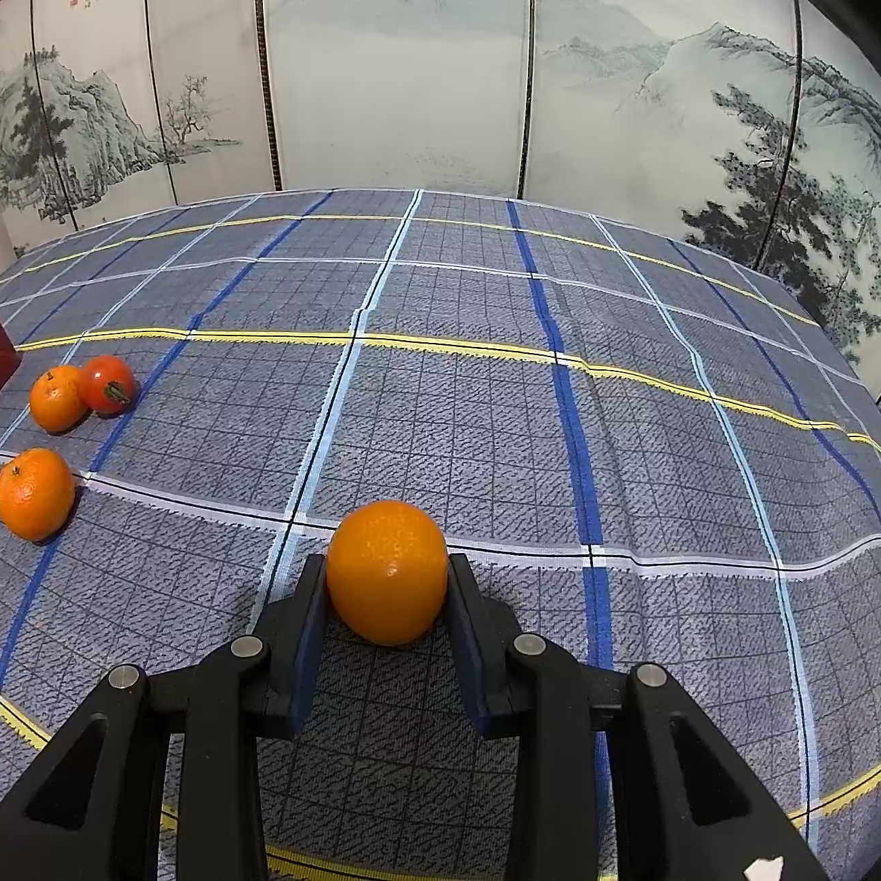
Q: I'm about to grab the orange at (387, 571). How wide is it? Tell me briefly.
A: About 0.031 meters.
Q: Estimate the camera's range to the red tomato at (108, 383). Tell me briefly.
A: Estimated at 0.168 meters.
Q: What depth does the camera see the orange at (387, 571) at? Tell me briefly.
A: 0.099 meters.
